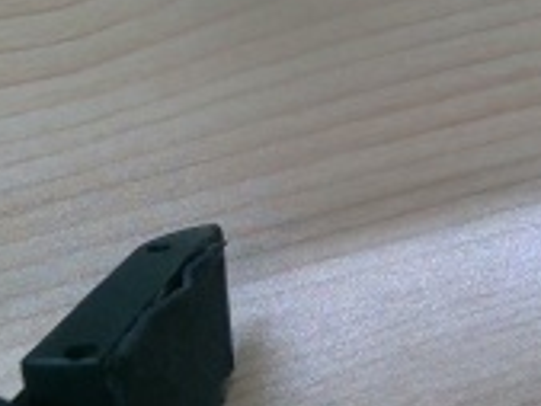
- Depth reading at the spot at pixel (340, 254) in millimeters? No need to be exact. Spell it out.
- One hundred thirteen millimetres
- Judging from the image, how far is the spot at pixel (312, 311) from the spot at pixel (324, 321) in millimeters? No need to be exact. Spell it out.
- Three millimetres
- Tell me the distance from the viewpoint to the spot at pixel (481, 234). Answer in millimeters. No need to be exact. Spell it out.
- One hundred eleven millimetres
